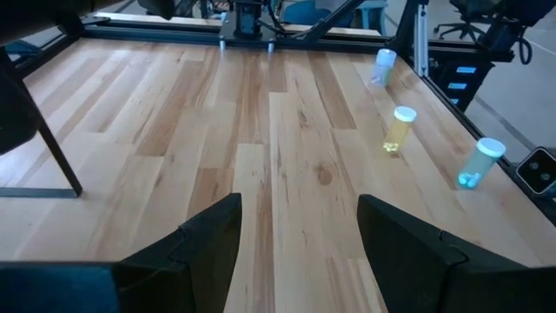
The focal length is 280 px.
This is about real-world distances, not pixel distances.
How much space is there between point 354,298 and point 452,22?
409.8 centimetres

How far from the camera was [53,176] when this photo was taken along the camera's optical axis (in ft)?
1.03

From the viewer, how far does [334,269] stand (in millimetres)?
258

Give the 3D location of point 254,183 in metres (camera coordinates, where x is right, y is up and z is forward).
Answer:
(-0.030, -0.028, 0.330)

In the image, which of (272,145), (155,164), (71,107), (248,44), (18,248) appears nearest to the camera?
(18,248)

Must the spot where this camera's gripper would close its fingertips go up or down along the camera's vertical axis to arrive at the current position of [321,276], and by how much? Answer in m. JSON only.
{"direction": "down", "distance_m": 0.086}

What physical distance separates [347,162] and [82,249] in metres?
0.30

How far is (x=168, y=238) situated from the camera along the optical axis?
0.07 meters

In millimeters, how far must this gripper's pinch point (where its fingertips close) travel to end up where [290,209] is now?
198

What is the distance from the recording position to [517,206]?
0.33m

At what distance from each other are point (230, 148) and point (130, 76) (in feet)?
0.89

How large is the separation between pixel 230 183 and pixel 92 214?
0.466 feet

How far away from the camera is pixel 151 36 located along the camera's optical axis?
0.62 m

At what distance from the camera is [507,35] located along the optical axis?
65.1 cm

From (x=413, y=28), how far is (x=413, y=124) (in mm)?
298

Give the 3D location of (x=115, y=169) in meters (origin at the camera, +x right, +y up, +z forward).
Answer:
(-0.194, -0.012, 0.329)

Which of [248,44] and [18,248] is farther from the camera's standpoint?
[248,44]

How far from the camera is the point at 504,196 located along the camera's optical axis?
1.125 feet

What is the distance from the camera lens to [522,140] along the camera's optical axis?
78.40 inches

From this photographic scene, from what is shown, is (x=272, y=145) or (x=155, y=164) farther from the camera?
(x=272, y=145)

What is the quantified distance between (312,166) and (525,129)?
8.238 ft

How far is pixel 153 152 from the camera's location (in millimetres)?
356

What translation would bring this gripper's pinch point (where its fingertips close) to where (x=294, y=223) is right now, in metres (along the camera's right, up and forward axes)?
(0.006, -0.047, 0.183)

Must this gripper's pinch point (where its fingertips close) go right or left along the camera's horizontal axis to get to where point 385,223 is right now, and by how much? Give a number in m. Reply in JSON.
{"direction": "right", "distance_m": 0.022}

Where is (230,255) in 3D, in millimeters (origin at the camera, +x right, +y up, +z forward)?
(-15, -30, 88)

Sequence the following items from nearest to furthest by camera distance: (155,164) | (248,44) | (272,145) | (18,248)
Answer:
(18,248), (155,164), (272,145), (248,44)

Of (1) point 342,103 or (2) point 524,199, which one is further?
(1) point 342,103
